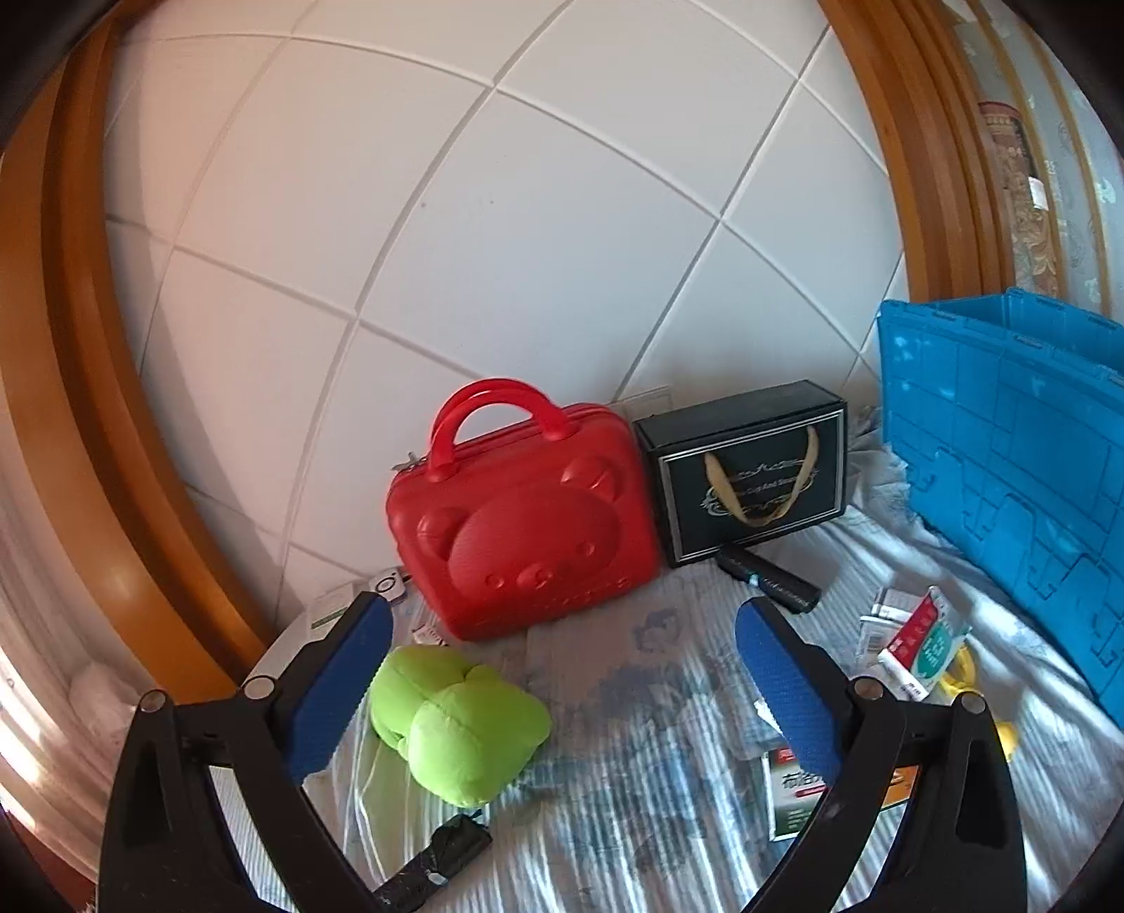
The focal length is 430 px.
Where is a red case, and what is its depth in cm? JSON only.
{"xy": [525, 524], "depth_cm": 44.0}
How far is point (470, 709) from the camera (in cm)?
32.6
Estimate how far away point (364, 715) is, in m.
0.445
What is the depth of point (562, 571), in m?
0.463
